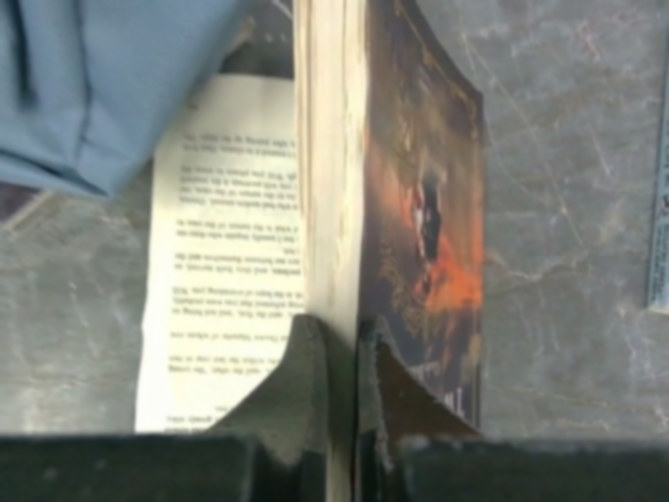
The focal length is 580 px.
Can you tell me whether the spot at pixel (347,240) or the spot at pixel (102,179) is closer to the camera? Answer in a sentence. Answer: Checking the spot at pixel (347,240) against the spot at pixel (102,179), the one with less depth is the spot at pixel (347,240).
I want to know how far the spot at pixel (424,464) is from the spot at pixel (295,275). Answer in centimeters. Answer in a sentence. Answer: The distance of the spot at pixel (424,464) from the spot at pixel (295,275) is about 24.5 cm.
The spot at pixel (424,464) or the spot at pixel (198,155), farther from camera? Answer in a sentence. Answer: Looking at the spot at pixel (424,464) and the spot at pixel (198,155), the one further back is the spot at pixel (198,155).
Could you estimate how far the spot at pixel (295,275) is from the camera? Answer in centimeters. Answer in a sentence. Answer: The range from the camera to the spot at pixel (295,275) is 27.8 cm.
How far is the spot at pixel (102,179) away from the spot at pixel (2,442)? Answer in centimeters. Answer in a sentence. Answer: In the real scene, the spot at pixel (102,179) and the spot at pixel (2,442) are separated by 22.1 cm, point to point.
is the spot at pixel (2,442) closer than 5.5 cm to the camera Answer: Yes
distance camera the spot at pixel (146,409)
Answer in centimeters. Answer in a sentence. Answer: The spot at pixel (146,409) lies at roughly 26.1 cm from the camera.
